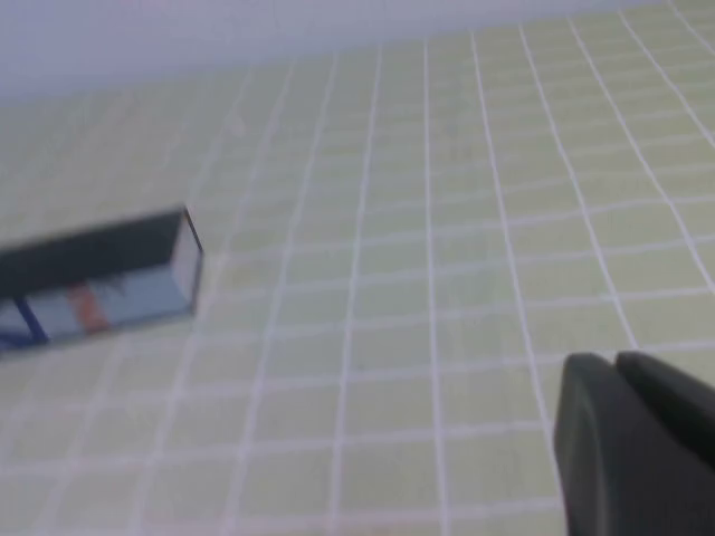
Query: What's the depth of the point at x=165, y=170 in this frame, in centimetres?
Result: 63.5
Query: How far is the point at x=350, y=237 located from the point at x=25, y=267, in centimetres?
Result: 21.1
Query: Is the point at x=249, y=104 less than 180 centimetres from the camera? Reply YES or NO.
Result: YES
